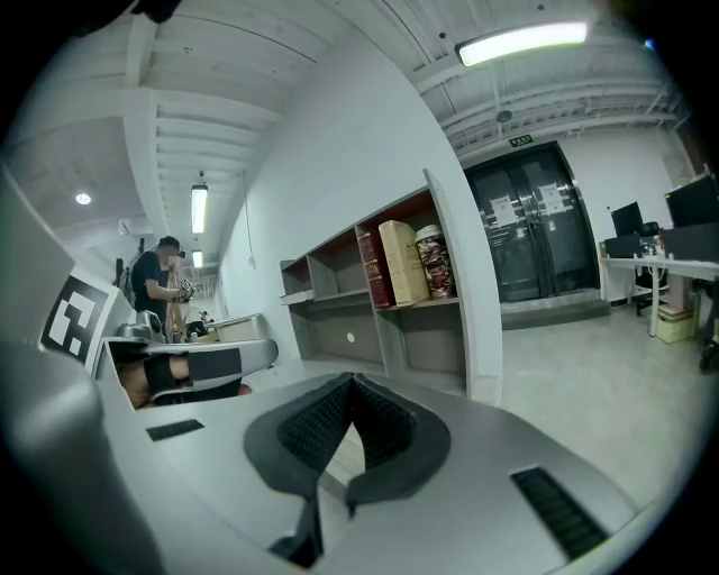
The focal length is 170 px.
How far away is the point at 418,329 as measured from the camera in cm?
57.0

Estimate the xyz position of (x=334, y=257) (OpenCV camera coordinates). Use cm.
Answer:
(-11.2, -15.2, 80.3)

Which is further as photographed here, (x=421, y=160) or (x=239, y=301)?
(x=239, y=301)

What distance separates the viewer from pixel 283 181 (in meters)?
1.06

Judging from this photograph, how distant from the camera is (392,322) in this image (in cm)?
56.7

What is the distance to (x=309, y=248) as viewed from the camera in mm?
938

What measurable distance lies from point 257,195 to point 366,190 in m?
1.38

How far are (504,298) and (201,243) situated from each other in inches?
243.70

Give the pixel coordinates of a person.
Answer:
[158,286]

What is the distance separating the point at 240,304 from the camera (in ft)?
7.56

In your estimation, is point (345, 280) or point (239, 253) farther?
point (239, 253)

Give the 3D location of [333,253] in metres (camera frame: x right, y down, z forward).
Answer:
(-0.118, -0.174, 0.803)

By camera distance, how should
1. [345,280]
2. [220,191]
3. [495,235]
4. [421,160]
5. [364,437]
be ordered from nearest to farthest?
[364,437], [421,160], [345,280], [220,191], [495,235]

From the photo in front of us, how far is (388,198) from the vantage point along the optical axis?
1.920 feet

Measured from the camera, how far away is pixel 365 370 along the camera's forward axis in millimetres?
672

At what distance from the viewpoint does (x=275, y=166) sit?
112.8cm

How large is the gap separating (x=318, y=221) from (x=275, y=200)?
616 mm

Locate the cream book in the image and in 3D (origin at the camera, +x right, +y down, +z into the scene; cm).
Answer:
[403, 262], at (11.6, -6.8, 41.3)

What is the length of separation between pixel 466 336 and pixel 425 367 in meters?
0.29
